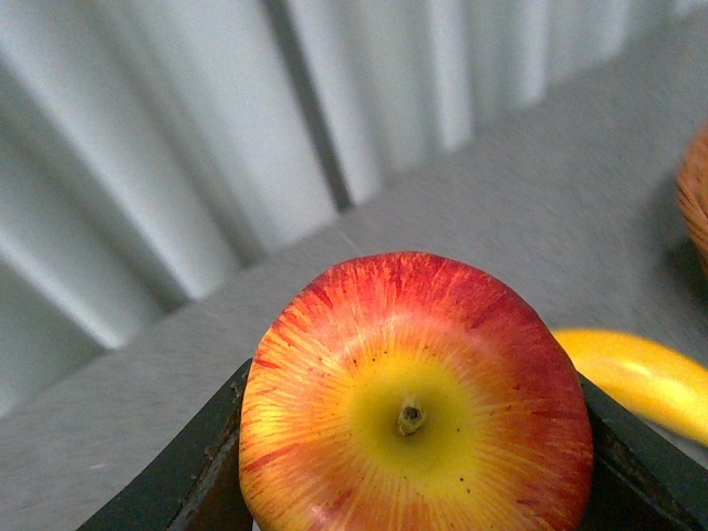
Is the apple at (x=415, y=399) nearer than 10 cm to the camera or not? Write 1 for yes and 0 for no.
1
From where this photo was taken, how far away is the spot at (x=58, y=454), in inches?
11.8
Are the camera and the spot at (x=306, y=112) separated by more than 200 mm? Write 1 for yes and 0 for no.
1
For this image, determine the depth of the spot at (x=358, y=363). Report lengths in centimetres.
7.2
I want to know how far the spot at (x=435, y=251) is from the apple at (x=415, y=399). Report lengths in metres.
0.280
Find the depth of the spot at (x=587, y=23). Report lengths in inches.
18.5
